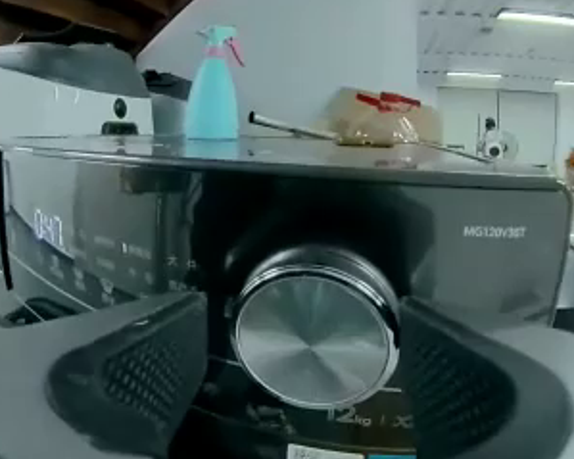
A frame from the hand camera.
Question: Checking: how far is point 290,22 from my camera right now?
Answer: 137.7 centimeters.

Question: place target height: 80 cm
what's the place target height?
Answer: the place target height is 80 cm.

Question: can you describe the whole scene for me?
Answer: a gripper's two dark, textured fingers are on either side of a big silver knob on the front of a dark appliance with a lit display. a light blue spray bottle with a pink trigger and a bag with something red on it sit on top. behind that there's a pale wall and a room with ceiling lights.

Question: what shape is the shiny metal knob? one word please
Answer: round

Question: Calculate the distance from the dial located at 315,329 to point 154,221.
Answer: 7.5 centimeters.

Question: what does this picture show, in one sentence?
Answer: a gripper is reaching around the round metal knob on the front panel of a dark appliance, with a spray bottle and a few other things on top.

